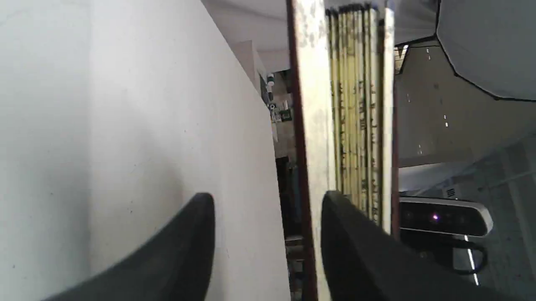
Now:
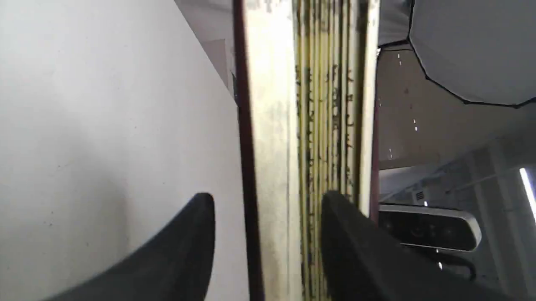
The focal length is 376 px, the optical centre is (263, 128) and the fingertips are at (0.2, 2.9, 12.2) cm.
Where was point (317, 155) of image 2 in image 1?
[348, 149]
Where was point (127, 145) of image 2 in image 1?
[183, 146]
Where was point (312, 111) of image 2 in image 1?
[343, 116]
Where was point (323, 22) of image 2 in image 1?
[350, 49]
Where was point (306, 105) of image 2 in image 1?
[338, 111]
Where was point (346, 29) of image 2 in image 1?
[368, 53]
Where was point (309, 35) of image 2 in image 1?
[339, 59]
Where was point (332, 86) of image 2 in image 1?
[359, 97]
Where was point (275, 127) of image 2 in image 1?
[318, 129]
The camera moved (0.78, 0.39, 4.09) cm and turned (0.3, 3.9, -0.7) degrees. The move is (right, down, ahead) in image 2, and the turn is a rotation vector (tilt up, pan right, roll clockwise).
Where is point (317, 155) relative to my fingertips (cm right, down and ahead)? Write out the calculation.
Match in image 1: (348, 149)
Lens distortion: small
Without the rotation = (348, 149) rotated by (-0.3, -3.9, 0.7) degrees = (321, 152)
Shift in x = 321 - 317 = 4 px, too small to triangulate
Depth by eye: about 13.6 cm
Right of the camera = (x - centre x) * depth / focal length = (317 - 263) * 13.6 / 376 = 2.0 cm
Down from the camera = (y - centre y) * depth / focal length = (155 - 128) * 13.6 / 376 = 1.0 cm
Offset = (right, down, depth) - fingertips = (2.0, 1.0, 13.6) - (0.2, 2.9, 12.2) = (1.8, -1.9, 1.4) cm
Between the fingers? no
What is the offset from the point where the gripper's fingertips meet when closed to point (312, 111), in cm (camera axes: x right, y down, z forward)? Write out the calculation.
Match in image 1: (343, 116)
Lens distortion: small
Without the rotation = (343, 116) rotated by (-0.3, -3.9, 0.7) degrees = (317, 119)
Shift in y = 119 - 111 = 8 px, too small to triangulate
Depth by eye: about 13.3 cm
Right of the camera = (x - centre x) * depth / focal length = (312 - 263) * 13.3 / 376 = 1.7 cm
Down from the camera = (y - centre y) * depth / focal length = (111 - 128) * 13.3 / 376 = -0.6 cm
Offset = (right, down, depth) - fingertips = (1.7, -0.6, 13.3) - (0.2, 2.9, 12.2) = (1.5, -3.5, 1.1) cm
Between the fingers? no
